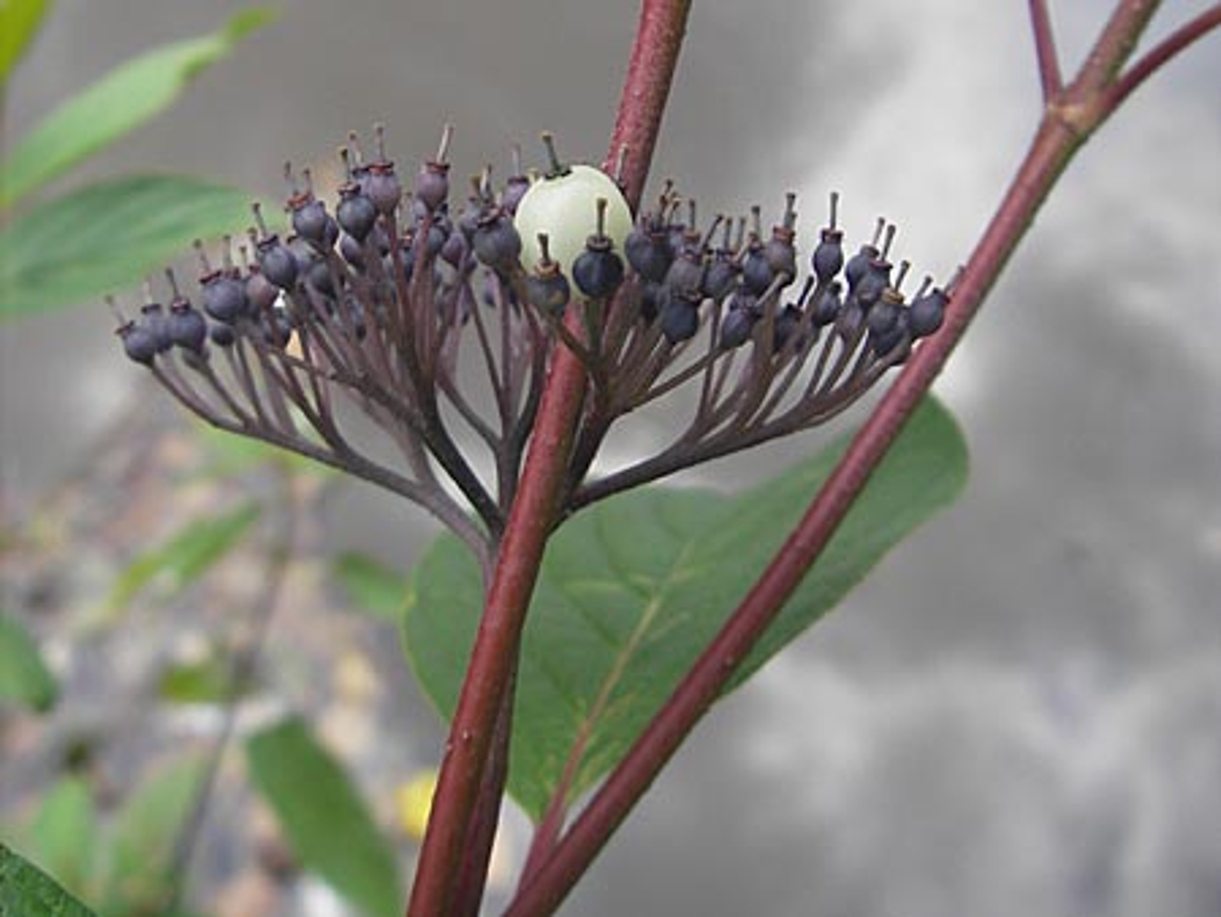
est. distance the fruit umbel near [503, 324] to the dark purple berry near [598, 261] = 2.1 centimetres
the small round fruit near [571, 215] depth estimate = 17.3 centimetres
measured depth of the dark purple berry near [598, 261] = 17.1 centimetres
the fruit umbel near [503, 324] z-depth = 19.1 centimetres
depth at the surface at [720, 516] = 26.0 centimetres
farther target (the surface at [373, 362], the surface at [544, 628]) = The surface at [544, 628]
